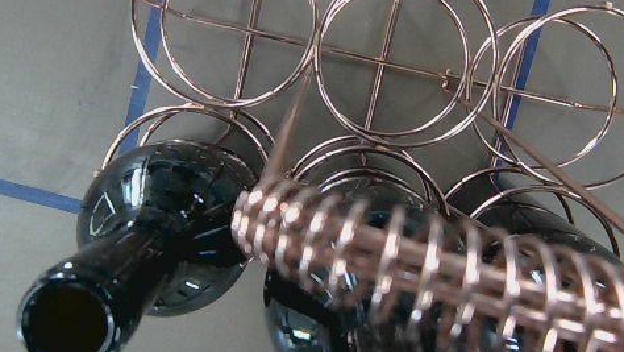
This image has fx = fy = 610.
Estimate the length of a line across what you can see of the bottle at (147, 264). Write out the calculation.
True span ≈ 6.1 cm
Edge pixels: (77, 222), (210, 301)
Apparent span = sqrt((210 - 77)^2 + (301 - 222)^2) = 155 px
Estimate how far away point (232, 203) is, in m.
0.242
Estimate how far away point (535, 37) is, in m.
0.395
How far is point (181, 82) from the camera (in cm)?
39.6
